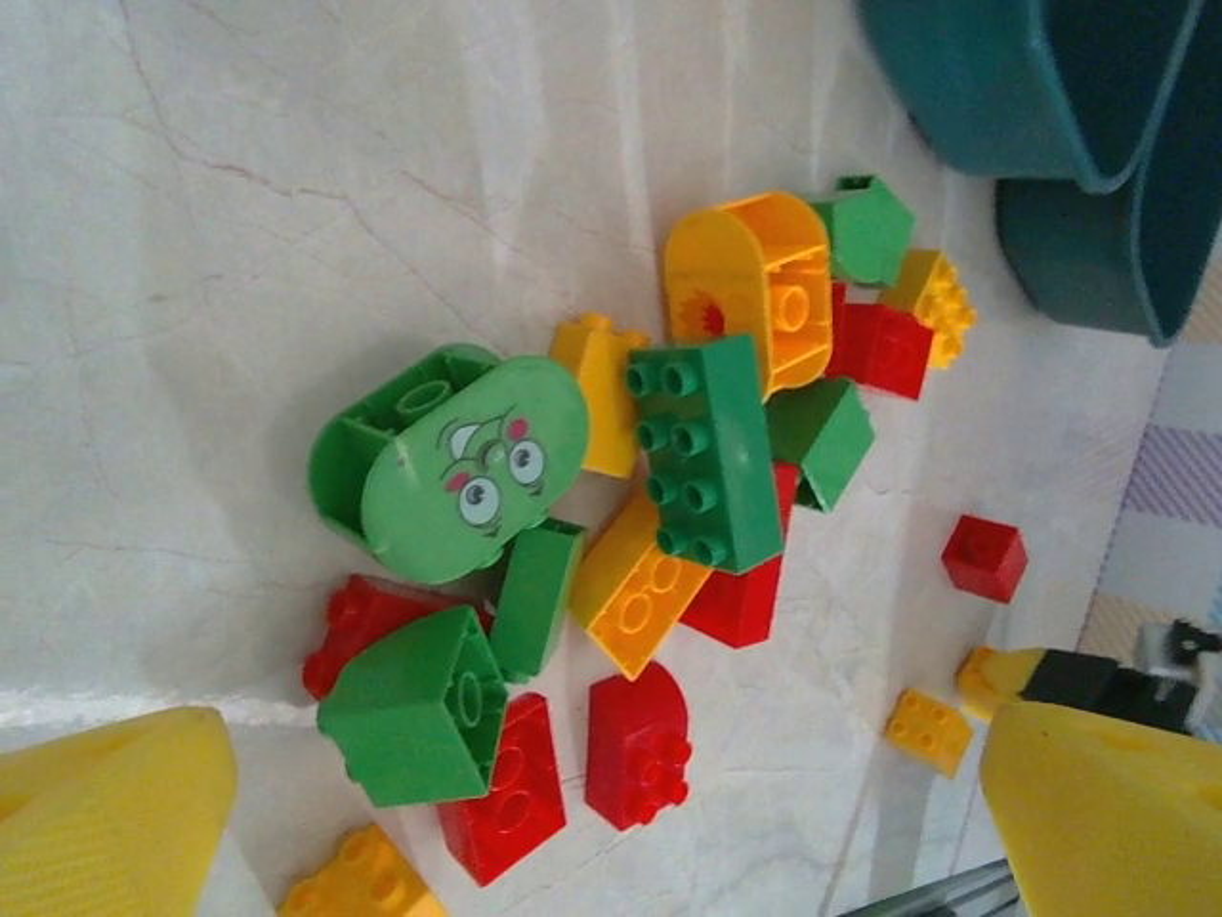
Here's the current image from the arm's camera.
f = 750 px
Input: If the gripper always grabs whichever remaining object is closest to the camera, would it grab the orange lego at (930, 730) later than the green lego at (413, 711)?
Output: yes
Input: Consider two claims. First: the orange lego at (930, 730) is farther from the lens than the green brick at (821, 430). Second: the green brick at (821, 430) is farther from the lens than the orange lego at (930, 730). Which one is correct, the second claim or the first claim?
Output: the first claim
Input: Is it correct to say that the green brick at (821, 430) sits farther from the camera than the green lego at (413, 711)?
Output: yes
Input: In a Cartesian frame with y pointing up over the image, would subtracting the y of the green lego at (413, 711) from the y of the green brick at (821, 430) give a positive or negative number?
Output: positive
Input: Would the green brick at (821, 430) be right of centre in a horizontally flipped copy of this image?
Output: no
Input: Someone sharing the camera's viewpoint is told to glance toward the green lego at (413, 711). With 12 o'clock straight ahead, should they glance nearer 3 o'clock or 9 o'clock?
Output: 9 o'clock
